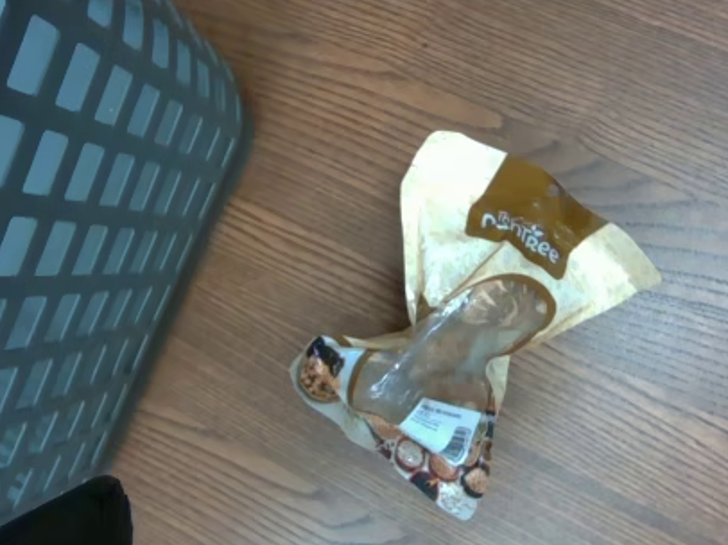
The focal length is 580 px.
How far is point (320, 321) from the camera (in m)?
0.407
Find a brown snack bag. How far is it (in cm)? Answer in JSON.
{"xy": [520, 266], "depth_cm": 32.7}
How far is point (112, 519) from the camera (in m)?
0.091
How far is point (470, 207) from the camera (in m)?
0.322
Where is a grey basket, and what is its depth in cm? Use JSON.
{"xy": [54, 140], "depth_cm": 24.0}
